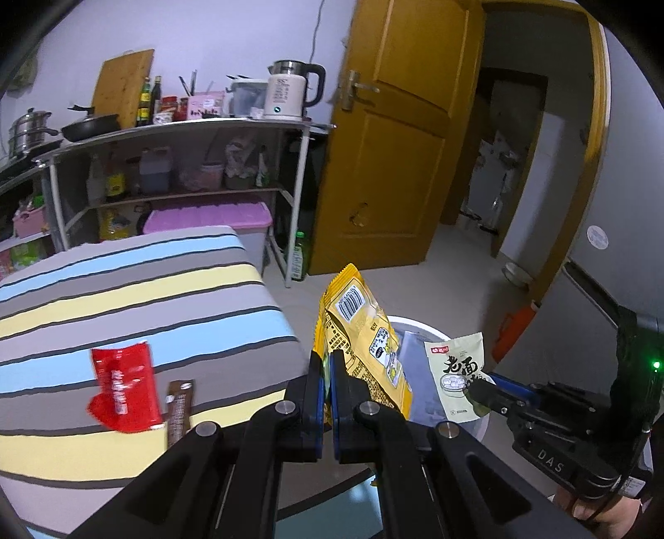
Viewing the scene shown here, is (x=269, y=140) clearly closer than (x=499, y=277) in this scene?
Yes

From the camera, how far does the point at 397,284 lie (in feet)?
4.49

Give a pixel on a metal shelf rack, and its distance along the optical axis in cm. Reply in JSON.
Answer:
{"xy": [299, 186], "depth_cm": 88.9}

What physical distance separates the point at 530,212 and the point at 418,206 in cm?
137.7

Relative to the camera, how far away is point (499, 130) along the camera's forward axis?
2.18 meters

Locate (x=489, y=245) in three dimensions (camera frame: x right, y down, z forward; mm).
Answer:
(1769, -487, 2391)

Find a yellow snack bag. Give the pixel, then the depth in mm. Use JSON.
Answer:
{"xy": [365, 332], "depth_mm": 160}

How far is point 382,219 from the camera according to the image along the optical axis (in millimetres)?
1250

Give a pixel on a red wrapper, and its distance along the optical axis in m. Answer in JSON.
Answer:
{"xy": [123, 386], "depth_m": 0.163}

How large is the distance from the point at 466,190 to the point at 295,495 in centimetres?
309.9

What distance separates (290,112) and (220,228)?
55.6 centimetres

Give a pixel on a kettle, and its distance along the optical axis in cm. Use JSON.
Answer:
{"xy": [289, 95], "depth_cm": 65.8}

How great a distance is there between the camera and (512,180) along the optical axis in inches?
103.49

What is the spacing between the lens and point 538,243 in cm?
167.3

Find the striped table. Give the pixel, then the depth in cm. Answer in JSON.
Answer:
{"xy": [125, 299], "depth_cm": 24.8}

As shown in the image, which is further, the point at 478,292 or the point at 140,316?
the point at 478,292

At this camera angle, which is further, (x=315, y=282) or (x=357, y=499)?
(x=315, y=282)

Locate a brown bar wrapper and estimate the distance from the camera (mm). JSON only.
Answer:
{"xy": [179, 409], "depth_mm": 167}

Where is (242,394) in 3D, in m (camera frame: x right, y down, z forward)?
(-0.074, 0.090, 0.196)

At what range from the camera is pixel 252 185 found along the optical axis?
3.533 feet

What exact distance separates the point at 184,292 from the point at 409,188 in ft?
3.98

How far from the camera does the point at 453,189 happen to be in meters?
2.35

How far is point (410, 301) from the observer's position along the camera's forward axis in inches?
49.78
